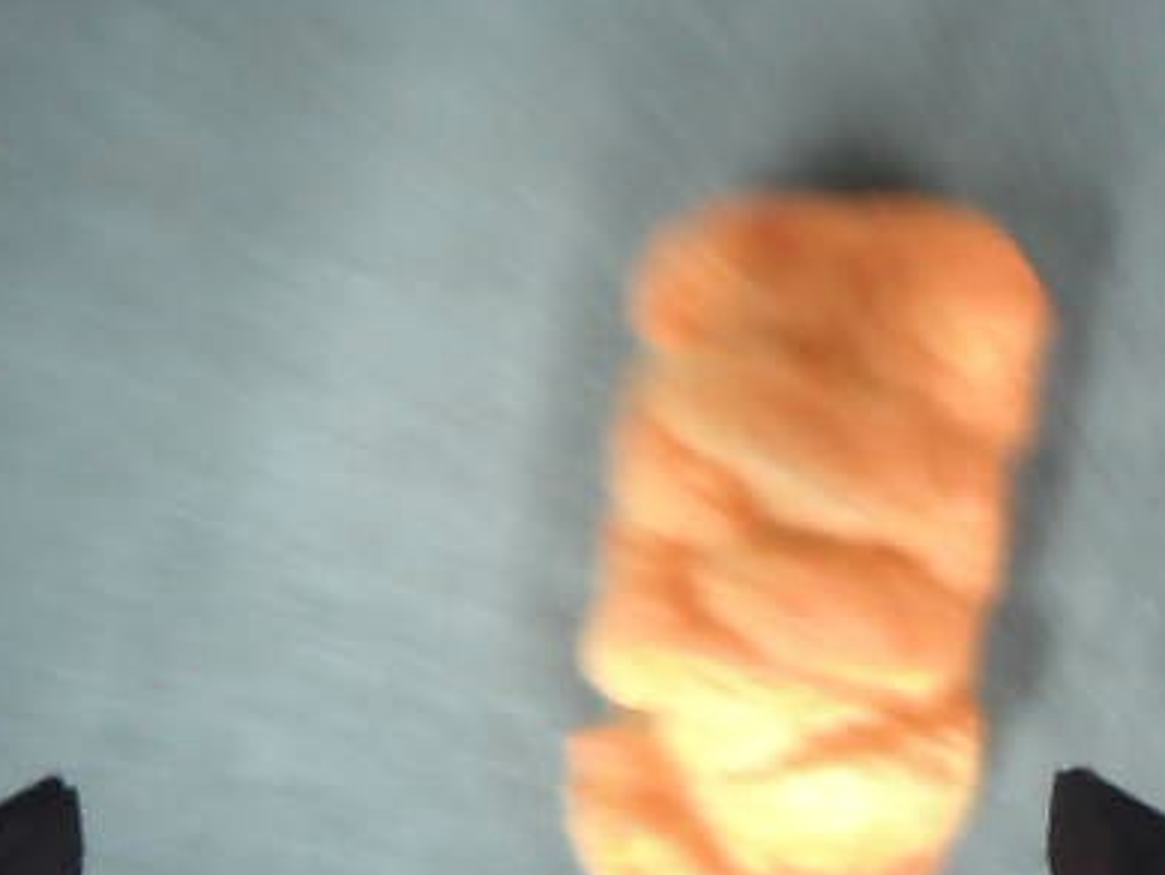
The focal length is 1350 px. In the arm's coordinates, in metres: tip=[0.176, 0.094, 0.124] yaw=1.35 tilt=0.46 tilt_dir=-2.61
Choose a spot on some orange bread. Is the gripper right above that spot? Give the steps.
Orange bread: pixel (810, 573)
Spot straight below the gripper: (718, 688)
Offset right in the image ≈ 0.012 m
Offset up in the image ≈ 0.017 m
Image right, in the arm's axes = (cos(yaw), sin(yaw)) = (cos(1.35), sin(1.35)) = (0.219, 0.976)
Image up, in the arm's axes = (-sin(yaw), cos(yaw)) = (-0.976, 0.219)
Move = offset right · image right + offset up · image up = 0.012 · (0.219, 0.976) + 0.017 · (-0.976, 0.219) = (-0.014, 0.015) m
New position = tip + move = (0.176, 0.094) + (-0.014, 0.015) = (0.162, 0.109) m
Distance to move = √((-0.014)² + 0.015²) = 0.021 m
Lined up (within 0.02 m)? 0.021 ≥ 0.02, so no
